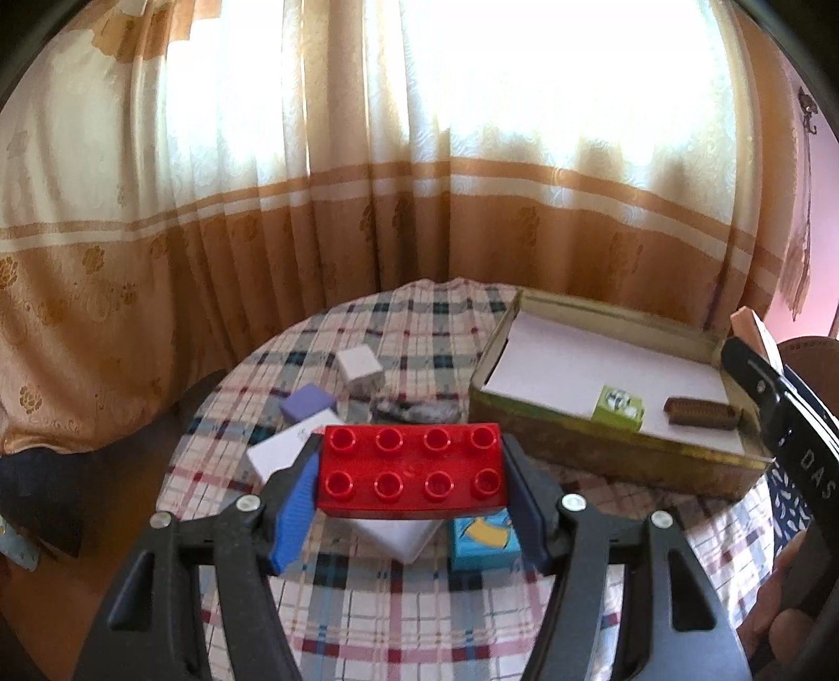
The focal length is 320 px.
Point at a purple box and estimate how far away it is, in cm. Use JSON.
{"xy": [307, 404], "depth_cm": 26.3}
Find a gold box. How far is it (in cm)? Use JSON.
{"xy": [603, 456], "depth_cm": 19.5}
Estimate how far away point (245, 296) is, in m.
0.84
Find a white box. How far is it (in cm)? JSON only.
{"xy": [283, 451], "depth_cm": 21.3}
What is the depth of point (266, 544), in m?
0.06
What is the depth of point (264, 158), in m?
0.59
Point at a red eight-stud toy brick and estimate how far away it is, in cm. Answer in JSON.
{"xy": [415, 472], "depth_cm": 9.7}
